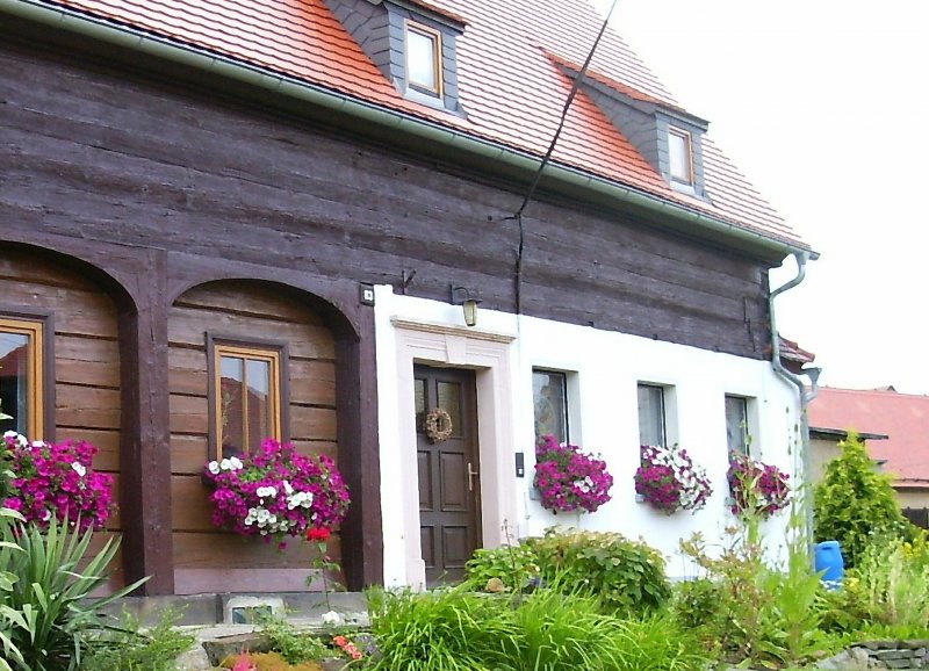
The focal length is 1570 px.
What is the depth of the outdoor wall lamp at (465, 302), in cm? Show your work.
Edge pixels: (450, 284), (477, 324)
Real span ≈ 40.6 cm
Span in pixels = sqrt((477 - 450)^2 + (324 - 284)^2) = 48 px
Depth = focal length * real span / span in pixels = 1570 * 40.6 / 48 = 1328.0 cm
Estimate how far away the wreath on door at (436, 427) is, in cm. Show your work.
Edge pixels: (437, 407), (437, 442)
Real span ≈ 29.7 cm
Span in pixels = 442 - 407 = 35 px
Depth = focal length * real span / span in pixels = 1570 * 29.7 / 35 = 1332.3 cm
